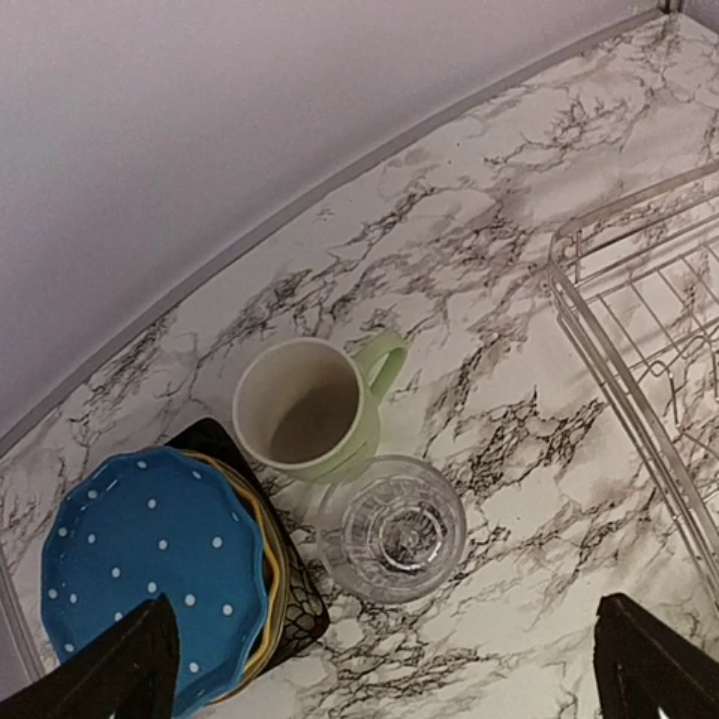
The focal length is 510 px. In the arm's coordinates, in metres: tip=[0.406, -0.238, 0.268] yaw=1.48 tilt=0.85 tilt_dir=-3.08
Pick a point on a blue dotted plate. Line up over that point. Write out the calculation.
Blue dotted plate: pixel (146, 569)
Going straight down, the gripper lands at: (454, 595)
Gap right in the picture ≈ -0.212 m
Gap up in the picture ≈ 0.012 m
Picture right, in the arm's axes = (cos(yaw), sin(yaw)) = (cos(1.48), sin(1.48)) = (0.091, 0.996)
Picture up, in the arm's axes = (-sin(yaw), cos(yaw)) = (-0.996, 0.091)
Move = gap right × picture right + gap up × picture up = -0.212 × (0.091, 0.996) + 0.012 × (-0.996, 0.091) = (-0.031, -0.210) m
Target = tip + move = (0.406, -0.238) + (-0.031, -0.210) = (0.375, -0.448) m
Distance to move = √((-0.031)² + (-0.210)²) = 0.212 m
Lined up already (within 0.02 m)? 0.212 ≥ 0.02, so no
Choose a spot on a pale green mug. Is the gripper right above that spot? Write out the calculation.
Pale green mug: pixel (307, 408)
Going straight down, the gripper lands at: (454, 595)
Gap right in the picture ≈ -0.091 m
Gap up in the picture ≈ 0.129 m
Picture right, in the arm's axes = (cos(yaw), sin(yaw)) = (cos(1.48), sin(1.48)) = (0.091, 0.996)
Picture up, in the arm's axes = (-sin(yaw), cos(yaw)) = (-0.996, 0.091)
Move = gap right × picture right + gap up × picture up = -0.091 × (0.091, 0.996) + 0.129 × (-0.996, 0.091) = (-0.137, -0.079) m
Target = tip + move = (0.406, -0.238) + (-0.137, -0.079) = (0.269, -0.317) m
Distance to move = √((-0.137)² + (-0.079)²) = 0.158 m
Lined up (within 0.02 m)? 0.158 ≥ 0.02, so no
